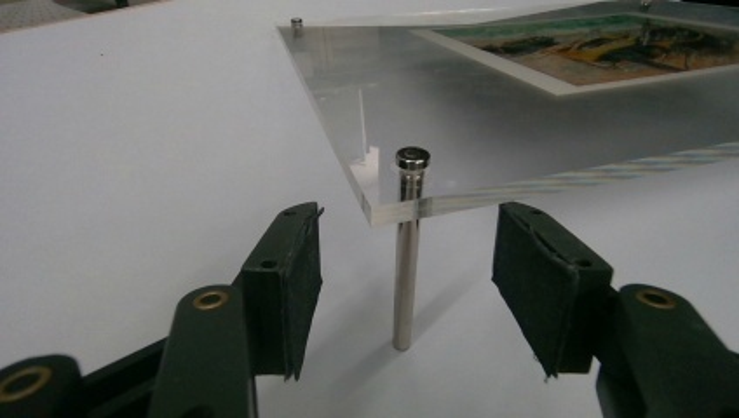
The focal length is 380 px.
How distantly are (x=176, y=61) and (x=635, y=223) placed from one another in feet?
0.88

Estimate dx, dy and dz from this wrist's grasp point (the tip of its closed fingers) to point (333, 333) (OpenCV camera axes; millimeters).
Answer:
(-22, 34, 13)

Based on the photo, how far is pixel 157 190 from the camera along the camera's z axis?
0.542 feet

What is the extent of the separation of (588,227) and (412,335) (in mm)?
94

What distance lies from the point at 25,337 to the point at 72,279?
0.070ft

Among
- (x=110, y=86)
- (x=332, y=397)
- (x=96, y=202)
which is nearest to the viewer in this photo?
(x=332, y=397)

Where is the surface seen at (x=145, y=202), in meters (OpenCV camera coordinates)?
(-0.095, -0.003, 0.160)

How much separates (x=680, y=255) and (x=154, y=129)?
9.80 inches

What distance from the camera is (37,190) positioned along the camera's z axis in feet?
0.53

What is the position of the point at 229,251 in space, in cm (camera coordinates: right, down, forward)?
(-5.5, 1.6, 14.6)

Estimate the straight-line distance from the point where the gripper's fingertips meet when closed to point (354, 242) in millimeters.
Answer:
42

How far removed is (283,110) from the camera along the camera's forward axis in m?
0.21

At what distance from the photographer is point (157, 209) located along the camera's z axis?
0.16 meters

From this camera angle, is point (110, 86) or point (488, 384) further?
point (110, 86)

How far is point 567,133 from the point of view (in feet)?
0.36

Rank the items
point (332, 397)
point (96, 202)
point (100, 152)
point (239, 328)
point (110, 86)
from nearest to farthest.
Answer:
point (239, 328), point (332, 397), point (96, 202), point (100, 152), point (110, 86)

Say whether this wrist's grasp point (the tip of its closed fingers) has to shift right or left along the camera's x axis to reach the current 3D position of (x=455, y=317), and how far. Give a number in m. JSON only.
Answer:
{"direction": "right", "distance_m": 0.021}

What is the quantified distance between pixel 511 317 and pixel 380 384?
52 millimetres

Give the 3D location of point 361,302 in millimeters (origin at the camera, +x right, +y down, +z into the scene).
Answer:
(-3, 33, 135)

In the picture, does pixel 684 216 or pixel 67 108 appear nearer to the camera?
pixel 684 216

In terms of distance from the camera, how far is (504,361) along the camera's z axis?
12.3 centimetres

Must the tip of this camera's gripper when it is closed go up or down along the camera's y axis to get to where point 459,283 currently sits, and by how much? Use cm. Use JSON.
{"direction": "down", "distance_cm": 2.0}

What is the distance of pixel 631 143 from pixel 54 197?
21.4cm

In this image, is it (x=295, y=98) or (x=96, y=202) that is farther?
(x=295, y=98)

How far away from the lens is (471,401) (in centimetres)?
11.5

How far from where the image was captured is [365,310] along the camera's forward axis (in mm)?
133

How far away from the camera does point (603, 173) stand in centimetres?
7.6
